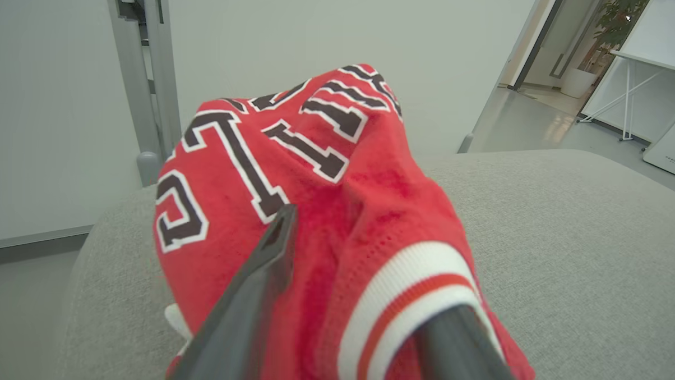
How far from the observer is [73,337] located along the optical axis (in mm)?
176

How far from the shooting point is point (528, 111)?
2767 millimetres

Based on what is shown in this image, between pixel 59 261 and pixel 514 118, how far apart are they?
300.7 centimetres

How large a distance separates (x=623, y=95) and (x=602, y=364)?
3.57 meters

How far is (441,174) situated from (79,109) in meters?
0.59

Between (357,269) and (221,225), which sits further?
(221,225)

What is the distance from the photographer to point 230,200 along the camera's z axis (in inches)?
4.29

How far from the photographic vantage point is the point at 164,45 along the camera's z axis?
1.464ft

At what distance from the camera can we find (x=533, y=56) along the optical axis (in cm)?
320.4

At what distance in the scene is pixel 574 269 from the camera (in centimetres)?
27.5

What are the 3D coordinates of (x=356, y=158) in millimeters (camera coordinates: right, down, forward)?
(8, -12, 107)

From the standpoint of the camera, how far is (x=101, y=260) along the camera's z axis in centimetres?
22.1

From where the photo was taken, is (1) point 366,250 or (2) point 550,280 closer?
(1) point 366,250

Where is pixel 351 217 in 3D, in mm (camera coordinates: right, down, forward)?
(5, 10, 97)

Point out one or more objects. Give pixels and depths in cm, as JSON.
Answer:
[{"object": "jersey", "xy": [309, 156], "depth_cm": 11.8}]

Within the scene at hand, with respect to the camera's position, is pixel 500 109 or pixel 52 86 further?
pixel 500 109

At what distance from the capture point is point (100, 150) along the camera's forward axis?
48.5cm

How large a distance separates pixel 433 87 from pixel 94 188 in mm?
855
